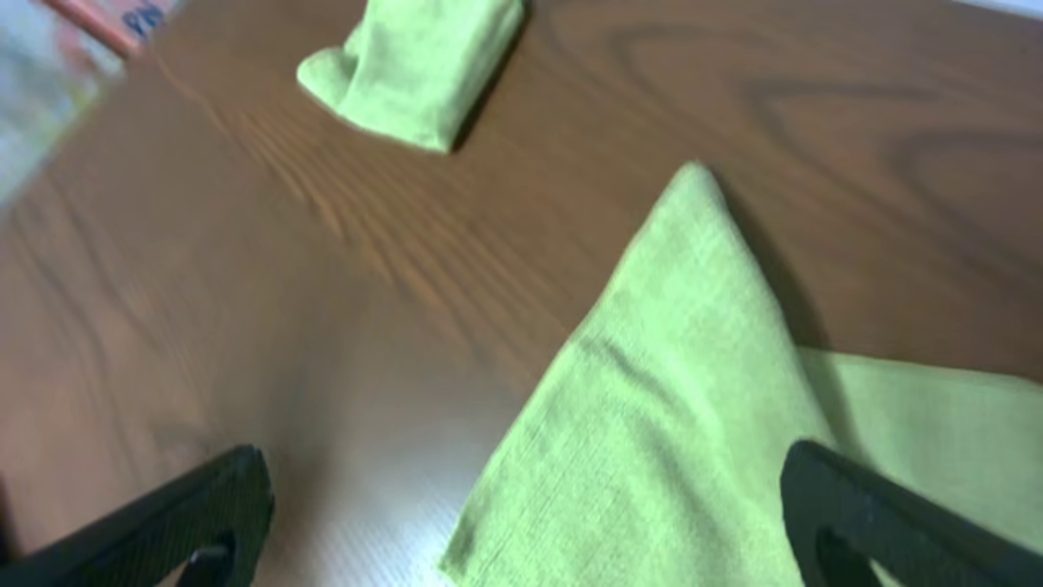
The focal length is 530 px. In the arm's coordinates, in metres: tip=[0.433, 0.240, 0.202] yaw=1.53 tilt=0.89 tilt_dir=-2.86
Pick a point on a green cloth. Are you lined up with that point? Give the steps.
Green cloth: at (624, 498)
Going straight down, the gripper lands at: (663, 505)
Gap right in the image ≈ -0.020 m
Gap up in the image ≈ 0.004 m
Image right, in the arm's axes = (cos(yaw), sin(yaw)) = (cos(1.53), sin(1.53)) = (0.041, 0.999)
Image up, in the arm's axes = (-sin(yaw), cos(yaw)) = (-0.999, 0.041)
Move = gap right * image right + gap up * image up = -0.020 * (0.041, 0.999) + 0.004 * (-0.999, 0.041) = (-0.005, -0.020) m
New position = tip + move = (0.433, 0.240) + (-0.005, -0.020) = (0.428, 0.220) m
Distance to move = sqrt((-0.005)^2 + (-0.020)^2) = 0.021 m
Lined up (within 0.02 m)? 0.021 >= 0.02, so no
